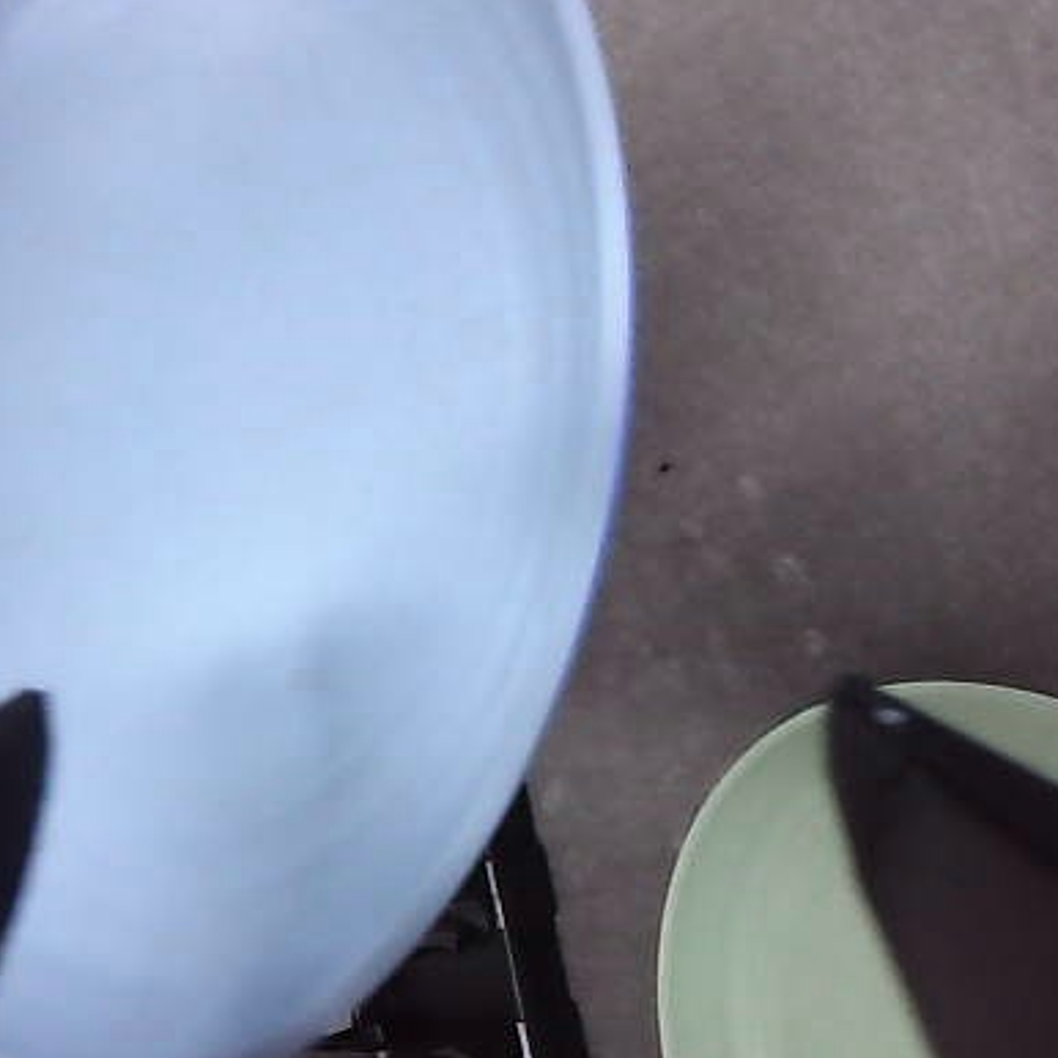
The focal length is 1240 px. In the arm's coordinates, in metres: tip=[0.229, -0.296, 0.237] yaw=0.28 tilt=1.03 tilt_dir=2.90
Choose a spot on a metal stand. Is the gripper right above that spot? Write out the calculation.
Metal stand: pixel (467, 1040)
Spot straight below the gripper: (472, 722)
Offset right in the picture ≈ -0.254 m
Offset up in the picture ≈ -0.145 m
Picture right, in the arm's axes = (cos(yaw), sin(yaw)) = (cos(0.28), sin(0.28)) = (0.961, 0.276)
Picture up, in the arm's axes = (-sin(yaw), cos(yaw)) = (-0.276, 0.961)
Move = offset right * picture right + offset up * picture up = -0.254 * (0.961, 0.276) + (-0.145) * (-0.276, 0.961) = (-0.204, -0.209) m
New position = tip + move = (0.229, -0.296) + (-0.204, -0.209) = (0.025, -0.505) m
Distance to move = sqrt((-0.204)^2 + (-0.209)^2) = 0.292 m
Lined up (within 0.02 m)? 0.292 >= 0.02, so no
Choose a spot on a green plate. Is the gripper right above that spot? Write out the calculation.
Green plate: pixel (785, 1012)
Spot straight below the gripper: (472, 722)
Offset right in the picture ≈ -0.132 m (as if seen from straight overhead; perspective puts the point's pixel right of the landing spot)
Offset up in the picture ≈ -0.107 m
Picture right, in the arm's axes = (cos(yaw), sin(yaw)) = (cos(0.28), sin(0.28)) = (0.961, 0.276)
Picture up, in the arm's axes = (-sin(yaw), cos(yaw)) = (-0.276, 0.961)
Move = offset right * picture right + offset up * picture up = -0.132 * (0.961, 0.276) + (-0.107) * (-0.276, 0.961) = (-0.097, -0.139) m
New position = tip + move = (0.229, -0.296) + (-0.097, -0.139) = (0.132, -0.435) m
Distance to move = sqrt((-0.097)^2 + (-0.139)^2) = 0.169 m
Lined up (within 0.02 m)? 0.169 >= 0.02, so no
